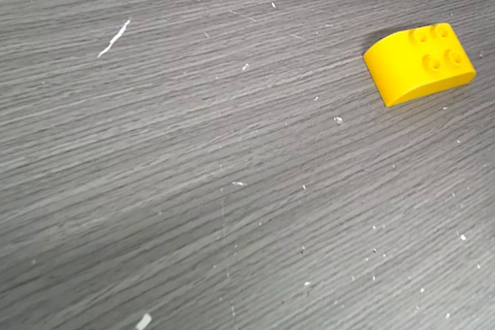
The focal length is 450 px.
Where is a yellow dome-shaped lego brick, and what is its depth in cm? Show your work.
Position in the image: (417, 64)
Edges: (408, 30), (428, 94)
Size in pixels = sqrt((428 - 408)^2 + (94 - 30)^2) = 67 px
True size: about 3.5 cm
Depth = focal length * true size / size in pixels = 450 * 3.5 / 67 = 23.5 cm
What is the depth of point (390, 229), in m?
0.214
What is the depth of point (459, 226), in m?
0.228
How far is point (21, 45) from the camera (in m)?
0.194
